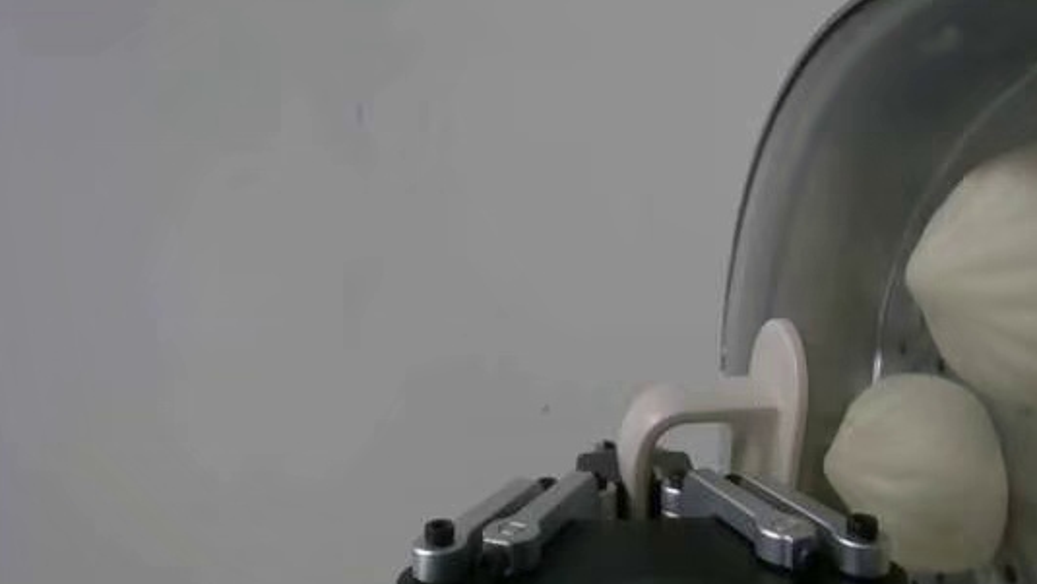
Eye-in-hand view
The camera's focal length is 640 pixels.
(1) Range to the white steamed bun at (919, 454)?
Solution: Roughly 9.1 in
